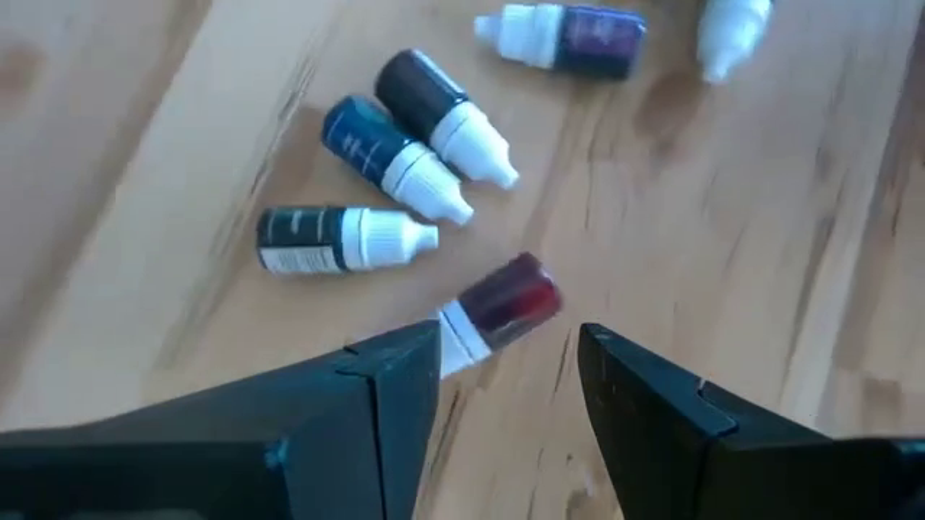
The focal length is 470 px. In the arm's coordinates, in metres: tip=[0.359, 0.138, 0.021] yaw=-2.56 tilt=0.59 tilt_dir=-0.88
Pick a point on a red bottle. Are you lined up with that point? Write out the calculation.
Red bottle: pixel (506, 306)
Going straight down, the gripper lands at: (516, 344)
Offset right in the picture ≈ -0.002 m
Offset up in the picture ≈ 0.010 m
Picture right, in the arm's axes = (cos(yaw), sin(yaw)) = (cos(-2.56), sin(-2.56)) = (-0.836, -0.549)
Picture up, in the arm's axes = (-sin(yaw), cos(yaw)) = (0.549, -0.836)
Move = offset right × picture right + offset up × picture up = -0.002 × (-0.836, -0.549) + 0.010 × (0.549, -0.836) = (0.007, -0.007) m
Goal = tip + move = (0.359, 0.138) + (0.007, -0.007) = (0.366, 0.131) m
Distance to move = √(0.007² + (-0.007)²) = 0.010 m
Lined up (within 0.02 m)? 0.010 < 0.02, so yes
